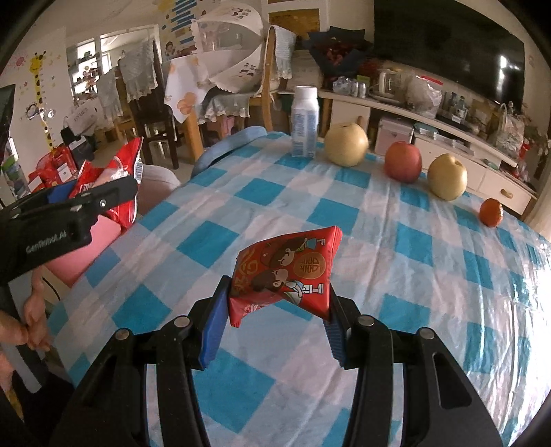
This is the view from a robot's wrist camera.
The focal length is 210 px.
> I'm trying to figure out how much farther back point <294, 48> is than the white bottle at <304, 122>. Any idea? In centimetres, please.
74.5 centimeters.
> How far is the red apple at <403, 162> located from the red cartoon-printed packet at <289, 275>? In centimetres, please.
31.4 centimeters.
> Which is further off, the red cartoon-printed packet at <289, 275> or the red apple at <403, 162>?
The red apple.
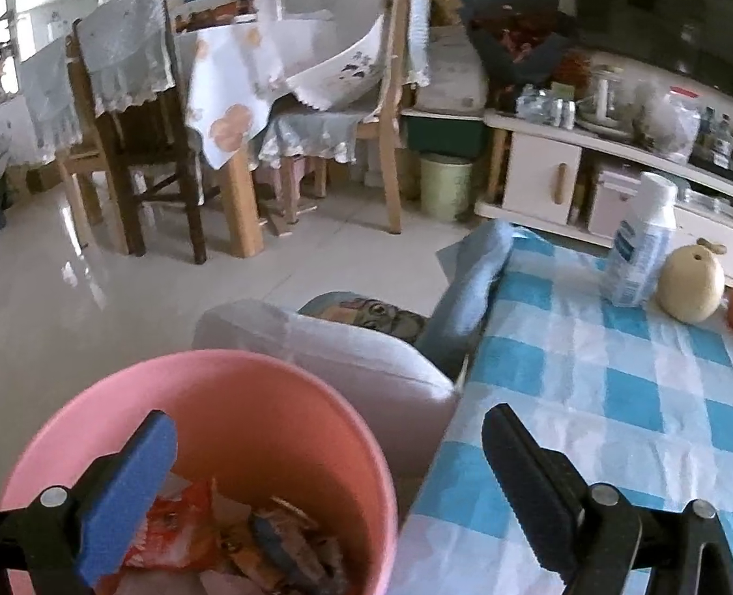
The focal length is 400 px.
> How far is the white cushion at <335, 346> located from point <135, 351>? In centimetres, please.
91.0 centimeters.
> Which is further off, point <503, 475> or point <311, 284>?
Point <311, 284>.
